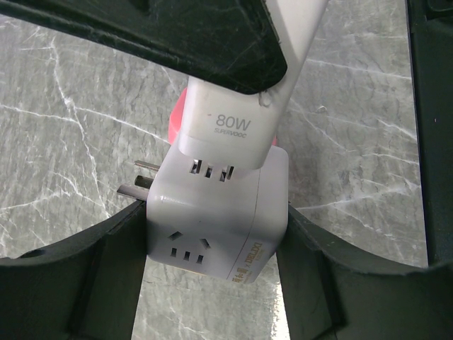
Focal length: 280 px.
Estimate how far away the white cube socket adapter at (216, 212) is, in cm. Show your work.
Physical span ≈ 5.7 cm
Opposite edges: (147, 210), (287, 215)
Span in pixels = √((287 − 147)² + (215 − 210)²) = 140 px
Depth = focal length × physical span / span in pixels = 280 × 5.7 / 140 = 11.4 cm
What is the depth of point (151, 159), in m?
0.320
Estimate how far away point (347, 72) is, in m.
0.254
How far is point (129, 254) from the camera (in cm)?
10.9
